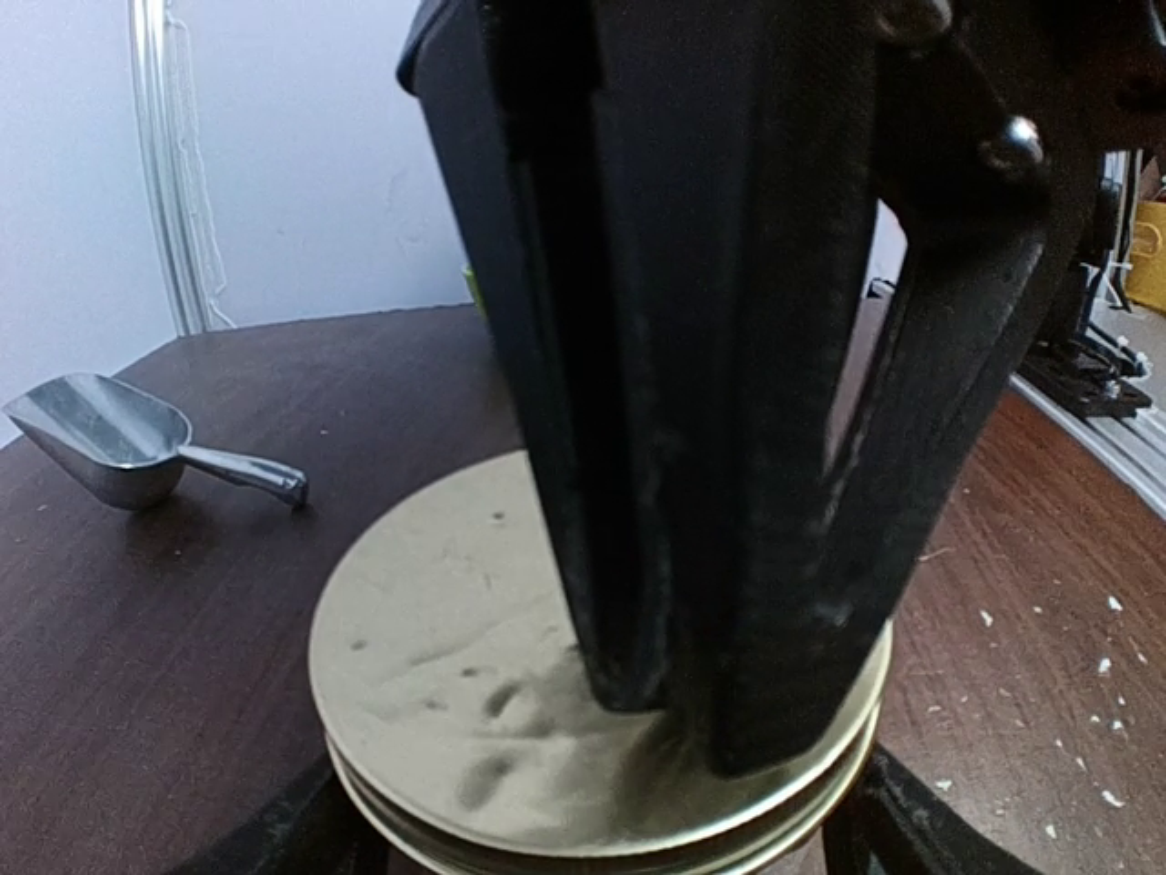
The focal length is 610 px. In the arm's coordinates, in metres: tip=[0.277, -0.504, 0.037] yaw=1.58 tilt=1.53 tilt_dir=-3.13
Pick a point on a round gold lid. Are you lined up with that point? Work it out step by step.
Round gold lid: pixel (450, 691)
Going straight down, the gripper lands at: (604, 773)
Error right in the picture ≈ -0.015 m
Error up in the picture ≈ -0.013 m, ignoring height (the point only appears above the landing spot because of the viewpoint)
Picture right, in the arm's axes = (cos(yaw), sin(yaw)) = (cos(1.58), sin(1.58)) = (-0.009, 1.000)
Picture up, in the arm's axes = (-sin(yaw), cos(yaw)) = (-1.000, -0.009)
Move = error right · picture right + error up · picture up = -0.015 · (-0.009, 1.000) + (-0.013) · (-1.000, -0.009) = (0.013, -0.015) m
New position = tip + move = (0.277, -0.504) + (0.013, -0.015) = (0.290, -0.519) m
Length of the move = √(0.013² + (-0.015)²) = 0.01985 m
Lined up (within 0.02 m)? 0.01985 < 0.02, so yes
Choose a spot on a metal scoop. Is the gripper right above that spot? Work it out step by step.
Metal scoop: pixel (119, 438)
Going straight down, the gripper lands at: (604, 773)
Error right in the picture ≈ -0.233 m
Error up in the picture ≈ 0.149 m
Picture right, in the arm's axes = (cos(yaw), sin(yaw)) = (cos(1.58), sin(1.58)) = (-0.009, 1.000)
Picture up, in the arm's axes = (-sin(yaw), cos(yaw)) = (-1.000, -0.009)
Move = error right · picture right + error up · picture up = -0.233 · (-0.009, 1.000) + 0.149 · (-1.000, -0.009) = (-0.147, -0.234) m
New position = tip + move = (0.277, -0.504) + (-0.147, -0.234) = (0.130, -0.738) m
Length of the move = √((-0.147)² + (-0.234)²) = 0.276 m
Lined up (within 0.02 m)? 0.276 ≥ 0.02, so no
